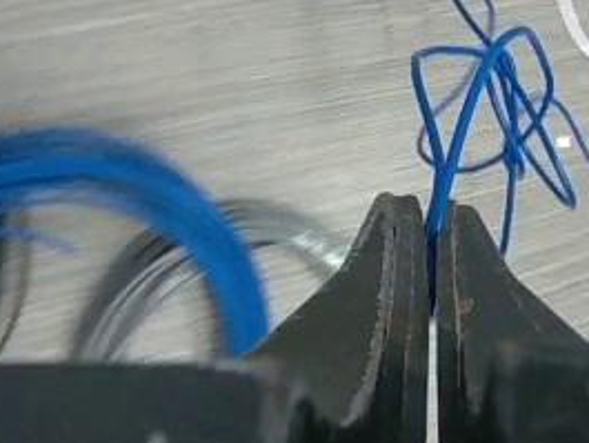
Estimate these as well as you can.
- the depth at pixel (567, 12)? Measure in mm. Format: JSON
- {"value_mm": 357}
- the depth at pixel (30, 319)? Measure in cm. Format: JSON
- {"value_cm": 29.9}
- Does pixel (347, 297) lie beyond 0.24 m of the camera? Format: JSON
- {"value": false}
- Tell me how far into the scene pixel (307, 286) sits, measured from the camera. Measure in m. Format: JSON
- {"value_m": 0.330}
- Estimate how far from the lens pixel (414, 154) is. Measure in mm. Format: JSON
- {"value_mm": 339}
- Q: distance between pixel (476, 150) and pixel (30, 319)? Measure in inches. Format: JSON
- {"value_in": 6.8}
